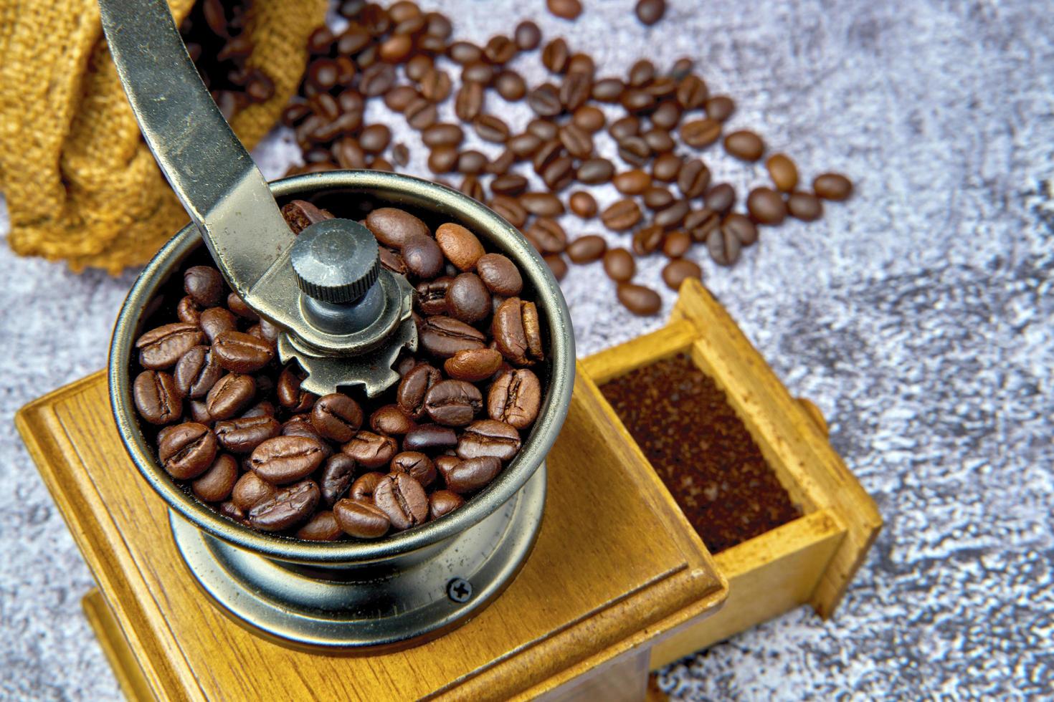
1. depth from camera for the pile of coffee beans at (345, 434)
26.2 centimetres
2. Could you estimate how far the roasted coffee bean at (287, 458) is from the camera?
25.7 centimetres
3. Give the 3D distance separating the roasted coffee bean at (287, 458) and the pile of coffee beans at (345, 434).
1.1 centimetres
